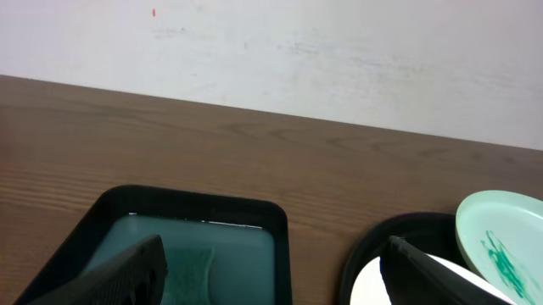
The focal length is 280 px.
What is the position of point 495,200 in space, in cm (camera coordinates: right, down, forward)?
(30.3, 6.4, 37.2)

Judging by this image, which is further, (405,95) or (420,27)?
(405,95)

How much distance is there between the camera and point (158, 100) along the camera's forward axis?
0.578m

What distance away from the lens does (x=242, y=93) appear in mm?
582

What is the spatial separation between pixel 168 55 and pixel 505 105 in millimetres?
737

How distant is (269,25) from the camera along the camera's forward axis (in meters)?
0.515

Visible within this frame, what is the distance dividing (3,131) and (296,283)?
464 millimetres

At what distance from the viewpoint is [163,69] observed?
55.0cm

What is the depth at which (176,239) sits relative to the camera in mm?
285

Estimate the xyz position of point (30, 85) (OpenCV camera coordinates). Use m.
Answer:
(-0.481, -0.133, 0.538)

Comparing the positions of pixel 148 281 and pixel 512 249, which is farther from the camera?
pixel 512 249

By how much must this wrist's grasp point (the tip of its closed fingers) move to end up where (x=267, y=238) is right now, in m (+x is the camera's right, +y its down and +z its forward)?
(-0.006, 0.061, 0.210)

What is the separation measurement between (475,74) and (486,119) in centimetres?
12.1

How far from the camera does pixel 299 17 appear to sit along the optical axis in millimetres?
509

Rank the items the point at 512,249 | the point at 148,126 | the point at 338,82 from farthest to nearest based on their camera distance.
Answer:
1. the point at 338,82
2. the point at 148,126
3. the point at 512,249

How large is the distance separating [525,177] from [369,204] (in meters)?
0.403

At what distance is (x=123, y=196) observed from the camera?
0.293 m

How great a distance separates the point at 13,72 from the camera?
0.546m

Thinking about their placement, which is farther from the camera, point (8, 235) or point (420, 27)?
point (420, 27)

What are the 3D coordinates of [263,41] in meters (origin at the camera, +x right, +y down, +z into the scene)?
(-0.020, -0.216, 0.529)

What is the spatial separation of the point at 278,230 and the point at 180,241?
104mm

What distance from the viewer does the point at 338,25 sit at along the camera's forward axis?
0.519 m

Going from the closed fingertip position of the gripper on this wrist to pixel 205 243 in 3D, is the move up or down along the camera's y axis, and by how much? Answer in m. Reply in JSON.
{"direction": "down", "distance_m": 0.060}

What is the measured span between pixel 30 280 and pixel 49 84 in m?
0.488

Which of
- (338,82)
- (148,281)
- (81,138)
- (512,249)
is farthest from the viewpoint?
(338,82)

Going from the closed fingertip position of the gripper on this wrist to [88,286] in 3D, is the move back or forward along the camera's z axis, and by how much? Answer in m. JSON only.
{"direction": "back", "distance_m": 0.036}

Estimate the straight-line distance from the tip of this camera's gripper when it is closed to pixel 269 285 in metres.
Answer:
0.186
